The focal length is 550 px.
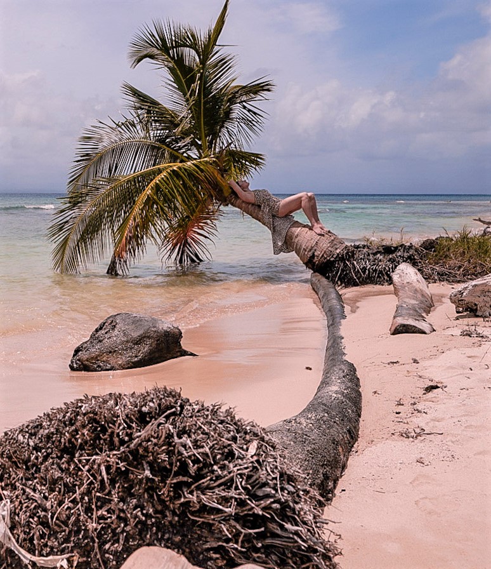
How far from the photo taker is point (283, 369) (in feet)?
16.1

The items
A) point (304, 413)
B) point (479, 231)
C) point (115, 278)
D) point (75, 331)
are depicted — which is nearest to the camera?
point (304, 413)

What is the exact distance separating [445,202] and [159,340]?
6756 centimetres

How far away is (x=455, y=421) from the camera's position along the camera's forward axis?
11.0 ft

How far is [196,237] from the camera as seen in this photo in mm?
13141

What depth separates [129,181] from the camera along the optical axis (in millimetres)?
10758

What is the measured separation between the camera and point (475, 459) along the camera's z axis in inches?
114

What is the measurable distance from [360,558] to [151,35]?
11.7 metres

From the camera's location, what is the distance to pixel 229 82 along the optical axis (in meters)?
12.1

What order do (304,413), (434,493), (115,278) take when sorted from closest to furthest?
(434,493), (304,413), (115,278)

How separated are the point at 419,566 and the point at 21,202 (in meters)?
46.5

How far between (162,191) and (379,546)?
8921 millimetres

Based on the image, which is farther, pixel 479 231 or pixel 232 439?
pixel 479 231

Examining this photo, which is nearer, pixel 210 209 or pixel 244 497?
pixel 244 497

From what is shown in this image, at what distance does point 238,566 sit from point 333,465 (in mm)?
1099

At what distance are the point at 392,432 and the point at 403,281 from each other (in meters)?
4.43

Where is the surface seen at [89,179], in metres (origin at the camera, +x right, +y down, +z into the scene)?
(-3.30, -2.22, 11.67)

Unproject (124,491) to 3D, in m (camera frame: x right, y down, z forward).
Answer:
(-0.40, 0.68, 1.83)

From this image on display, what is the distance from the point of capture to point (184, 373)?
493 centimetres

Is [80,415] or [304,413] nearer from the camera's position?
[80,415]

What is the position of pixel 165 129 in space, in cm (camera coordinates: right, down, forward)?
(-178, -344, 1227)

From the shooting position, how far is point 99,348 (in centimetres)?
516

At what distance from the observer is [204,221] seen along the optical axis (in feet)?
41.6
